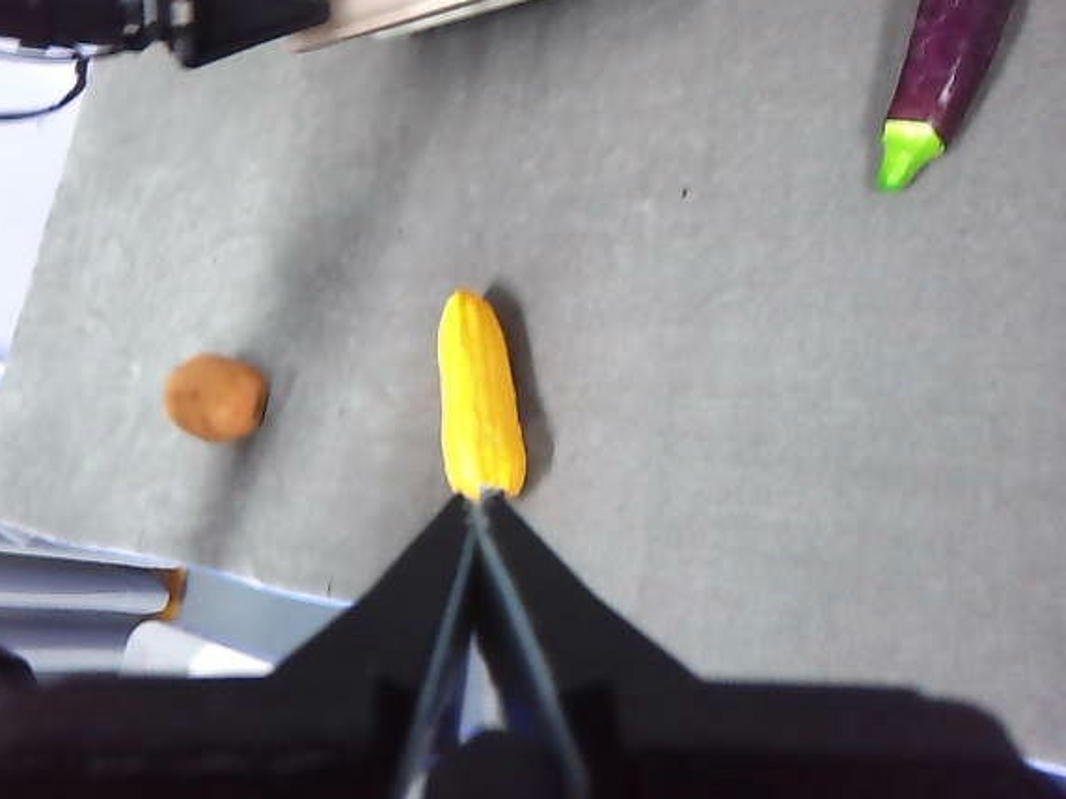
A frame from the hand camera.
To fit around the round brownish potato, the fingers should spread 72 millimeters.
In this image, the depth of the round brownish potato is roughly 595 millimeters.
